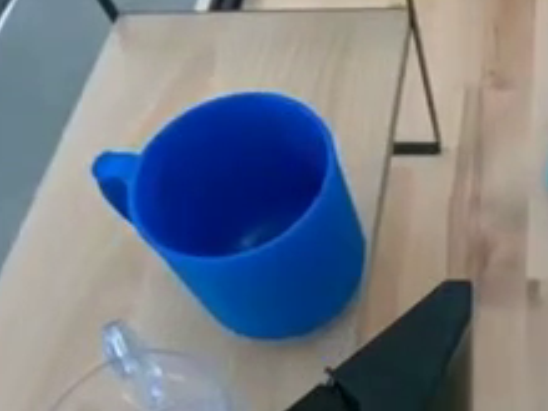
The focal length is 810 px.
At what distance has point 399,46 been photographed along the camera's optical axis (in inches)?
19.16

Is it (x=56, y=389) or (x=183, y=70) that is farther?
(x=183, y=70)

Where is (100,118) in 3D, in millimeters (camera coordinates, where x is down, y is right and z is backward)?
(-53, -98, -521)

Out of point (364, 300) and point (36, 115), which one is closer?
point (364, 300)

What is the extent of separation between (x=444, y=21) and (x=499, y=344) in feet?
1.022

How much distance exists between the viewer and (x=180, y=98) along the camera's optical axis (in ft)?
1.683

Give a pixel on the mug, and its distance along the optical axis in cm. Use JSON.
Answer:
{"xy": [245, 207], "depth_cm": 41.0}

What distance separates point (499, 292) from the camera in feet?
1.761

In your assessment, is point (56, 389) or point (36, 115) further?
point (36, 115)

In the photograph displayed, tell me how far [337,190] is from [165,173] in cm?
7.9

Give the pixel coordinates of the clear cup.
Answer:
[145,404]

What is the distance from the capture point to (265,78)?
50.4 centimetres

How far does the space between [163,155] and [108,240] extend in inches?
4.31

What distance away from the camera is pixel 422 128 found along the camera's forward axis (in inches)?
25.01

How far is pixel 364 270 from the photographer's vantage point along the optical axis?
405 mm

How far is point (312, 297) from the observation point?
1.213 feet

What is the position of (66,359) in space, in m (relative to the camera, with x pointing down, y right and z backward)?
(0.074, -0.096, -0.432)

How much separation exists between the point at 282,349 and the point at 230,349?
0.085 ft

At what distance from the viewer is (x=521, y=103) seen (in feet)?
2.035
